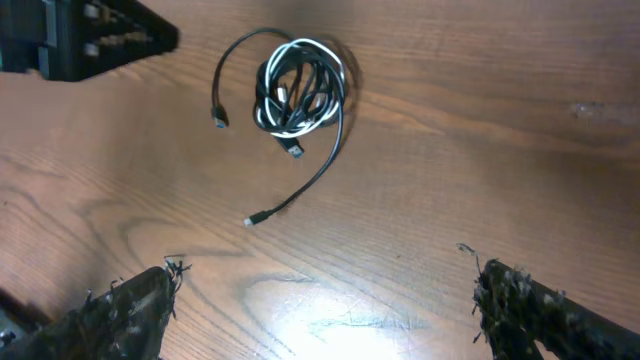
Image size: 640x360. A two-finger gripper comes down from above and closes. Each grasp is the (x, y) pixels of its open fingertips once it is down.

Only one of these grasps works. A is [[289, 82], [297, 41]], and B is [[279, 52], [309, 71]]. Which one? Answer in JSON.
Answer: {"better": "A", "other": "finger_hits_object"}

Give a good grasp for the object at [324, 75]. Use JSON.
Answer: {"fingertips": [[299, 84], [365, 102]]}

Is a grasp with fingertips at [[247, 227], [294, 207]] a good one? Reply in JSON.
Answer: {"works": true}

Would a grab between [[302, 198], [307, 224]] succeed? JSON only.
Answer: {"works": false, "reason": "misses"}

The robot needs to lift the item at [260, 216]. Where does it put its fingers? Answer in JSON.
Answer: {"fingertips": [[266, 206], [281, 229]]}

